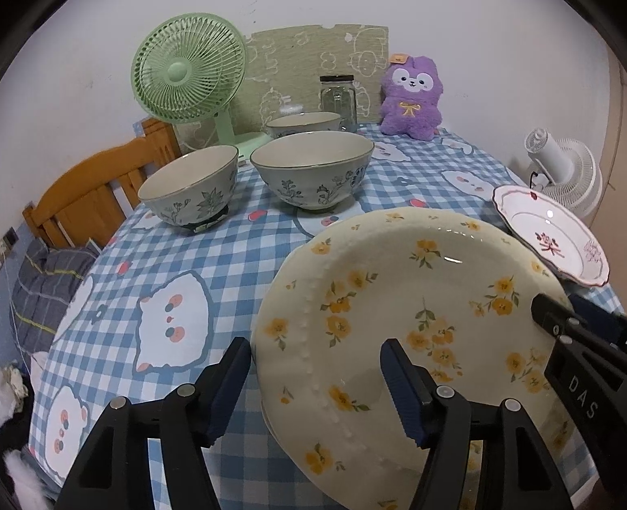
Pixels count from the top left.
What is the depth value of the spot at pixel (211, 465) (inches)? Number only. -> 3.8
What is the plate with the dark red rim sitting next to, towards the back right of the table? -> A small white fan
Check the photo: how much farther is the purple plush toy near (412, 98) than the spot at pixel (297, 451) (inches)? Number only. -> 13.6
What's the range from the camera to the spot at pixel (482, 194) (inches)? Number only. -> 11.0
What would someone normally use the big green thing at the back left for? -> It is a fan, used to blow air and keep people cool.
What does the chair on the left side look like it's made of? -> The chair seems to be made of wood.
